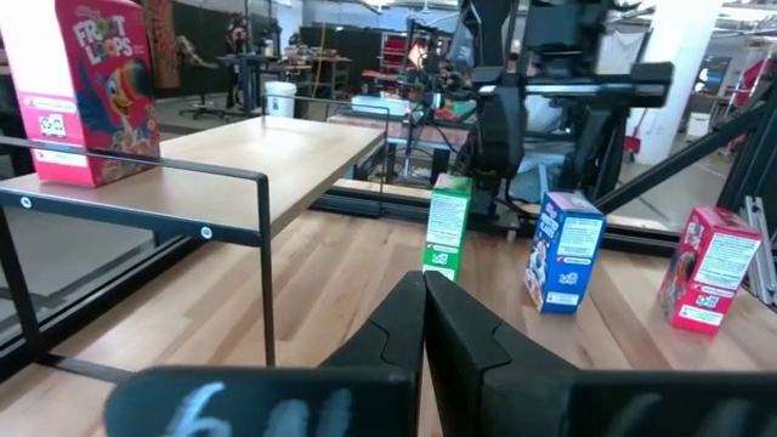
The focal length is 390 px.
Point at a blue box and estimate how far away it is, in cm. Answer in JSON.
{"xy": [571, 222], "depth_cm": 40.4}
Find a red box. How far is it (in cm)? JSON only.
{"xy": [719, 238], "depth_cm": 39.3}
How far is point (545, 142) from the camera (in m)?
1.68
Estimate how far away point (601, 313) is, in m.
0.45
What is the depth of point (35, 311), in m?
0.33
